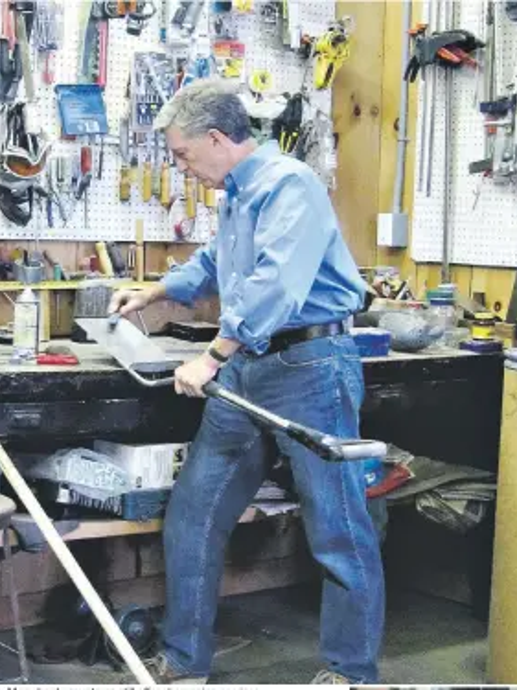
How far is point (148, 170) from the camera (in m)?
3.990
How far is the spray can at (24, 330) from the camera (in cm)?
319.1
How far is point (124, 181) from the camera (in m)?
3.947
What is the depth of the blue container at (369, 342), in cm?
355.5
